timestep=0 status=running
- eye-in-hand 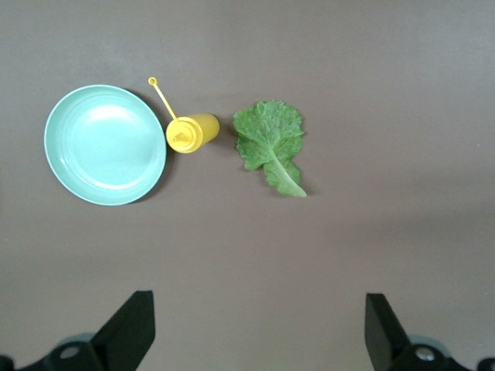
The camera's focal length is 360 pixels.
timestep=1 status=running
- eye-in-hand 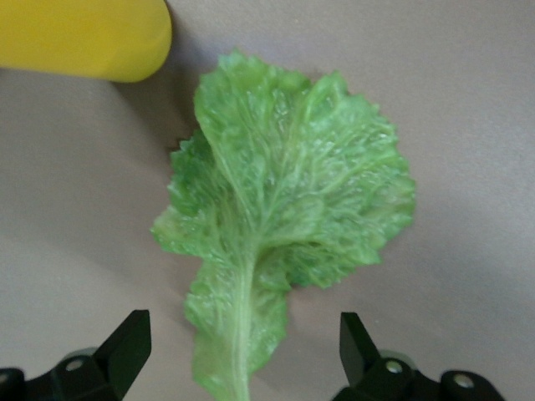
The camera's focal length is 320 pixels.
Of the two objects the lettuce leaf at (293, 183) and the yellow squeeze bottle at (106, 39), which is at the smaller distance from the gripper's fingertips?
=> lettuce leaf
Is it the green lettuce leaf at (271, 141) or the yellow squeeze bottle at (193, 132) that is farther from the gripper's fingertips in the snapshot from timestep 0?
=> green lettuce leaf
